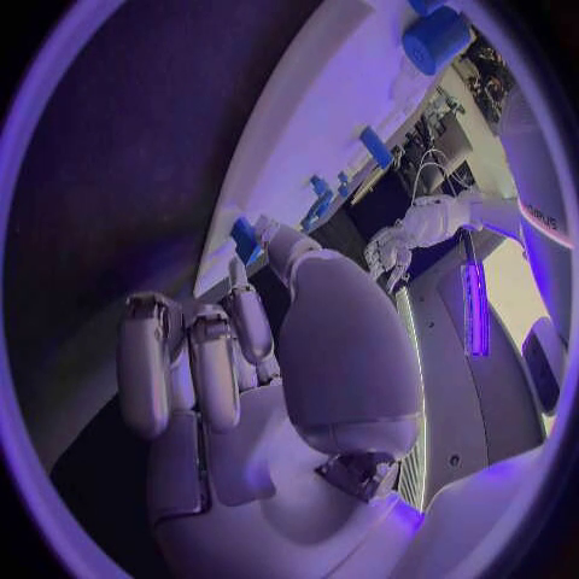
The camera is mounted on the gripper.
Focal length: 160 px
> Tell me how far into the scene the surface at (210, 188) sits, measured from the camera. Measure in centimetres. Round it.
8 cm
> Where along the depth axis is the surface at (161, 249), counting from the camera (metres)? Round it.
0.08 m
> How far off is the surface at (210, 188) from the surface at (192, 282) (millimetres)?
89 mm
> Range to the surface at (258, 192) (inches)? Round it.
3 in
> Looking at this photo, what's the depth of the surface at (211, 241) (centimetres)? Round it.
11 cm
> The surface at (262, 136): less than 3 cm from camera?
No
